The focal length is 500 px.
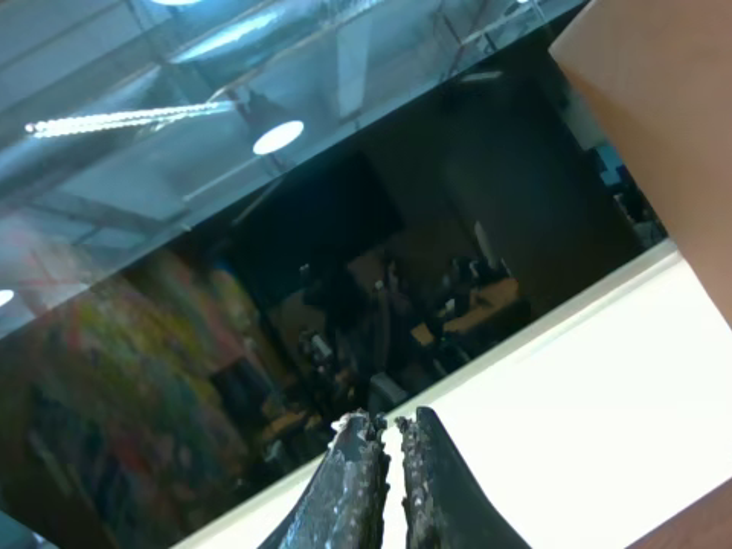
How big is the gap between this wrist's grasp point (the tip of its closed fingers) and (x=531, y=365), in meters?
0.76

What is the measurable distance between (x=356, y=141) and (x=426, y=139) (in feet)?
0.88

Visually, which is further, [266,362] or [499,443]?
[266,362]

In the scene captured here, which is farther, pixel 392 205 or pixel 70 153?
pixel 70 153

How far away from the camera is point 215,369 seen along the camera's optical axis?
1870mm

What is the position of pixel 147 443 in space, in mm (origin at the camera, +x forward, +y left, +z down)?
(1865, 817, 630)

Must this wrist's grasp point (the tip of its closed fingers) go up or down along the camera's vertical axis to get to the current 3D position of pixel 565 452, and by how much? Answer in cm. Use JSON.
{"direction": "down", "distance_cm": 25.4}

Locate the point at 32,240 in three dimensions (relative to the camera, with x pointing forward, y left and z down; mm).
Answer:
(2124, 1415, -146)

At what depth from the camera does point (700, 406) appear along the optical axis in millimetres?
795

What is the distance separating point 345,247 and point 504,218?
24.10 inches

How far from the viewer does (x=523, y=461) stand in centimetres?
79.0

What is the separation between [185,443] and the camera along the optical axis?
1866 millimetres

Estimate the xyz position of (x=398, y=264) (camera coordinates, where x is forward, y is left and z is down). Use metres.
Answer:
(1.865, -0.125, -0.037)

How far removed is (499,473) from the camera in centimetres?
78.9

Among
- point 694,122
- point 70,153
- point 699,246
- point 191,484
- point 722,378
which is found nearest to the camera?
point 694,122

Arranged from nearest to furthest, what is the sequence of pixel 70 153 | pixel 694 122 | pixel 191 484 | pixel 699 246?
pixel 694 122 → pixel 699 246 → pixel 191 484 → pixel 70 153

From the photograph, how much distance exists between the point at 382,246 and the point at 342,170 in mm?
325

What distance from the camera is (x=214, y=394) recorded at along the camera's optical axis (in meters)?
1.87

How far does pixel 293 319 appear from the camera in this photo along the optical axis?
6.125 ft

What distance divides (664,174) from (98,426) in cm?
197.7

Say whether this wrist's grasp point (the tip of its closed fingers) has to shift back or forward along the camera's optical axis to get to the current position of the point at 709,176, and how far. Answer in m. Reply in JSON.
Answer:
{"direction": "forward", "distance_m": 0.546}

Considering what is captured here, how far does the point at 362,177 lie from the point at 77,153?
128.0cm

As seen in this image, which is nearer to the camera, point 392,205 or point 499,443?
point 499,443

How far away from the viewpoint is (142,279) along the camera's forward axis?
6.169ft

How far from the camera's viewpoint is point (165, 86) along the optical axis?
209.3 centimetres

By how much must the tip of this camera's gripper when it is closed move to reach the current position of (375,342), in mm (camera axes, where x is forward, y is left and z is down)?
(1767, -36, 220)

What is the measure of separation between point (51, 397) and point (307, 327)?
992 millimetres
